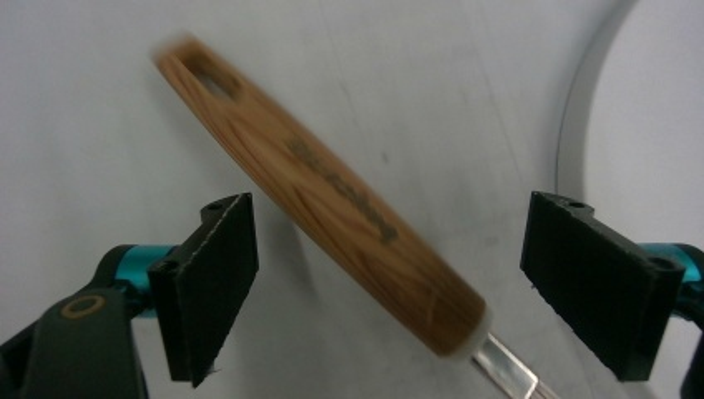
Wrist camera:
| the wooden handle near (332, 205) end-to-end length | 4.5 in. |
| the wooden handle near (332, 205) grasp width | 0.8 in. |
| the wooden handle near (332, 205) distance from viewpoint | 3.6 in. |
